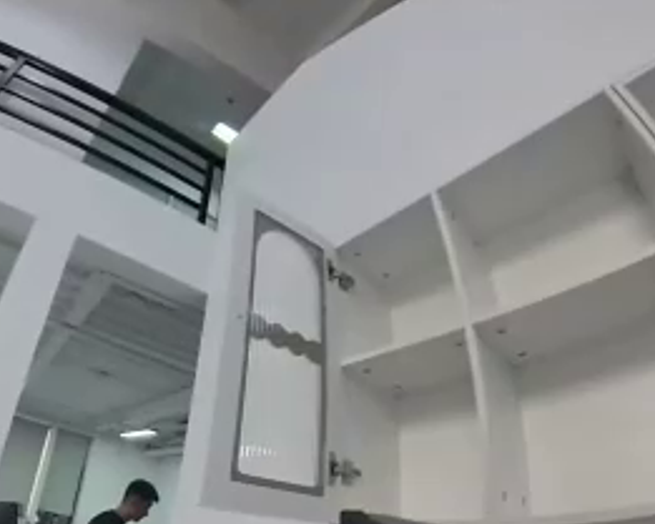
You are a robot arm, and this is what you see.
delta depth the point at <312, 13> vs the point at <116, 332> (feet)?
5.9
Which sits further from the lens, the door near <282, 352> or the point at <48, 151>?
point at <48, 151>
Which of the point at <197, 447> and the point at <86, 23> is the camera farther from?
point at <86, 23>
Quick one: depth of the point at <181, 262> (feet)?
6.4
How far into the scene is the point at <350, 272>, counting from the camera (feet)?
3.3
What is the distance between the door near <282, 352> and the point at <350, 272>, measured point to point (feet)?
1.2
